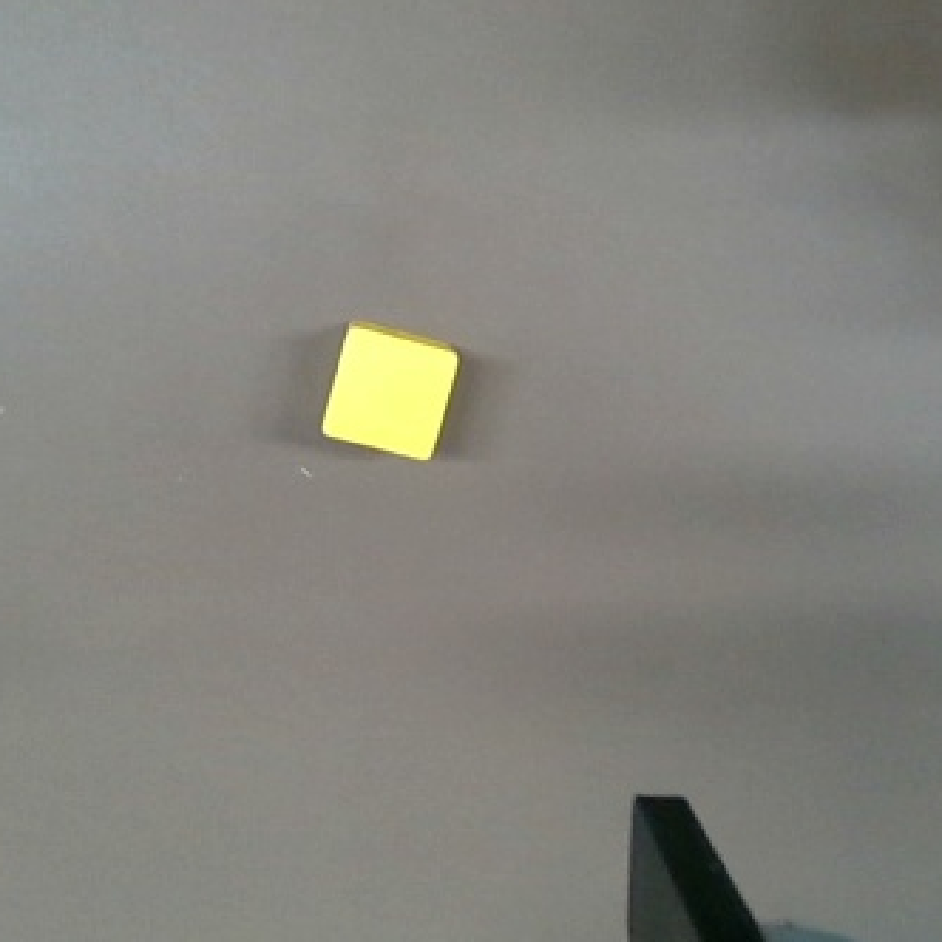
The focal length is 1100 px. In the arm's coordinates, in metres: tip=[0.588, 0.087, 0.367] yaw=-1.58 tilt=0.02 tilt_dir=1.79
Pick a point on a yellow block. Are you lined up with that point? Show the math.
Yellow block: at (392, 378)
Spot straight below the gripper: (373, 455)
Gap right in the picture ≈ 0.010 m
Gap up in the picture ≈ 0.041 m
Picture right, in the arm's axes = (cos(yaw), sin(yaw)) = (cos(-1.58), sin(-1.58)) = (-0.009, -1.000)
Picture up, in the arm's axes = (-sin(yaw), cos(yaw)) = (1.000, -0.009)
Move = gap right · picture right + gap up · picture up = 0.010 · (-0.009, -1.000) + 0.041 · (1.000, -0.009) = (0.041, -0.010) m
Target = tip + move = (0.588, 0.087) + (0.041, -0.010) = (0.629, 0.077) m
Distance to move = √(0.041² + (-0.010)²) = 0.042 m
Lined up (within 0.02 m)? 0.042 ≥ 0.02, so no
